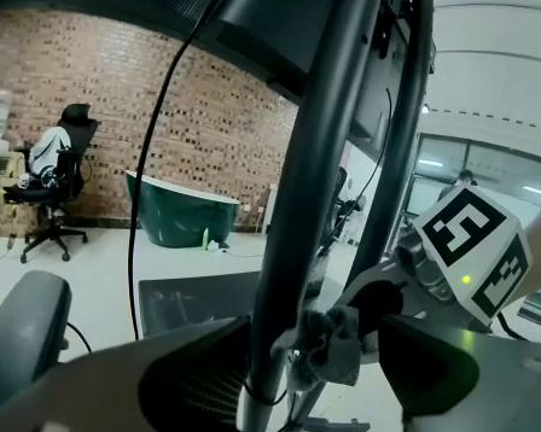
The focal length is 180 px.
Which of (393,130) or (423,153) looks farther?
(423,153)

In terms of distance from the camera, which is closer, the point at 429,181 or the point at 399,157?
the point at 399,157

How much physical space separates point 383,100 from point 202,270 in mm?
1663

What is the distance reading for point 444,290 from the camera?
8.4 centimetres

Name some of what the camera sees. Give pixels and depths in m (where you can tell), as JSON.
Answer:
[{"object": "green tub", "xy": [178, 222], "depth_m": 1.832}, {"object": "brick wall", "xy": [118, 106]}]

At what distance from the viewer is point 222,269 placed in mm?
1652

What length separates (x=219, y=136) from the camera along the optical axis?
237.2 centimetres

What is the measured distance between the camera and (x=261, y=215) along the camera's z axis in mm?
3021

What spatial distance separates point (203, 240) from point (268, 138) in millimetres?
1772

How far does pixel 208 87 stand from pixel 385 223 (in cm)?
265.9

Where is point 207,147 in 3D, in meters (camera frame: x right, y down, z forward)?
(-0.831, -0.871, 2.335)

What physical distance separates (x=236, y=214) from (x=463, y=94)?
373.0 cm

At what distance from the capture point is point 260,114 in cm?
257.7

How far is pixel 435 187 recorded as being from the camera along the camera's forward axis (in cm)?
256.4

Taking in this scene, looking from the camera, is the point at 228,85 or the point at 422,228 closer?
the point at 422,228

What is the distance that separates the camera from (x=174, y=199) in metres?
1.75

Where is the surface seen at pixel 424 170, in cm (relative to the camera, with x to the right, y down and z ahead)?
(295.5, -97.5, 274.9)

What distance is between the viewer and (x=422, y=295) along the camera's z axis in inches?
3.99
